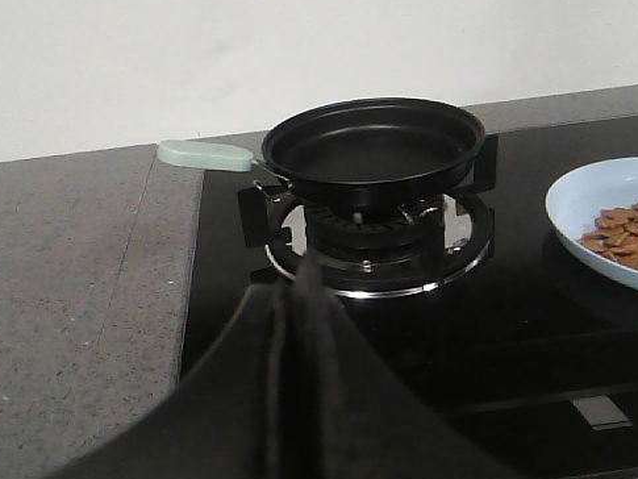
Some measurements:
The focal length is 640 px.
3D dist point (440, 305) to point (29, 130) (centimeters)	52.9
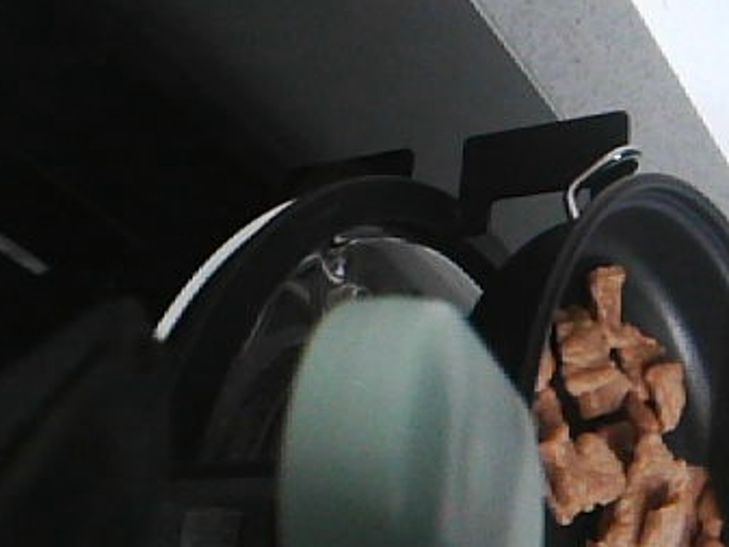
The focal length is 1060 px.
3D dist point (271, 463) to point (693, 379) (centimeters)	14.9
